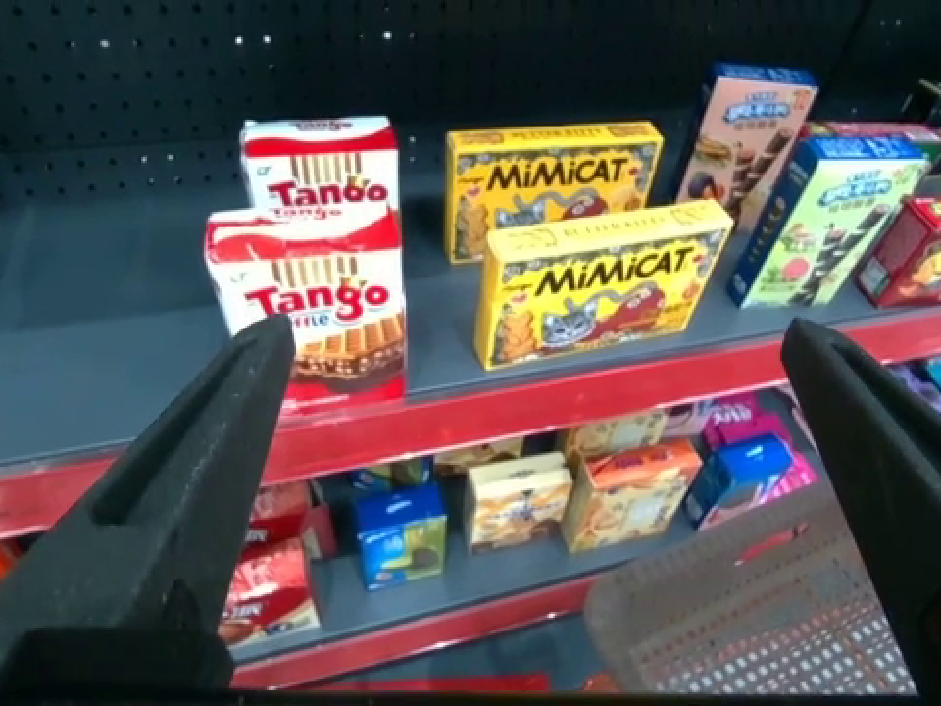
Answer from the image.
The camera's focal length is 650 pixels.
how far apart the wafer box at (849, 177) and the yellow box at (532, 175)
23.3 centimetres

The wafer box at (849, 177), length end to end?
15.4 centimetres

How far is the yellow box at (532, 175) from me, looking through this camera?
52.1 centimetres

